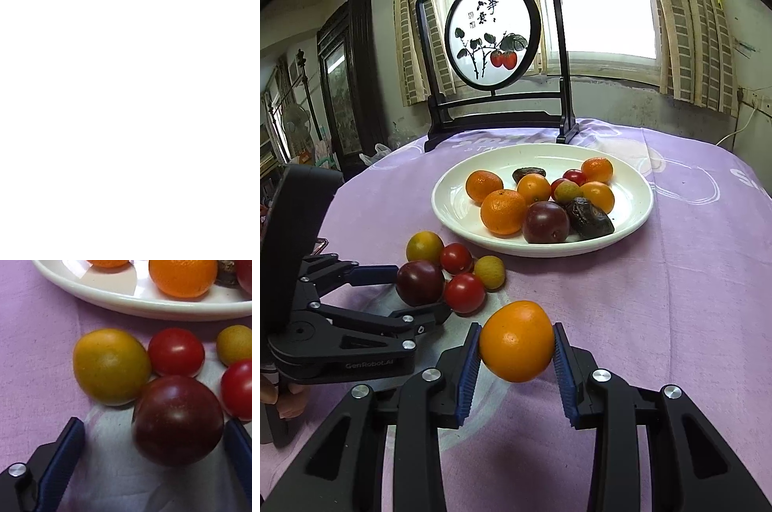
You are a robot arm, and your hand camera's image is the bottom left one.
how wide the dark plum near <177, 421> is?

approx. 3.7 cm

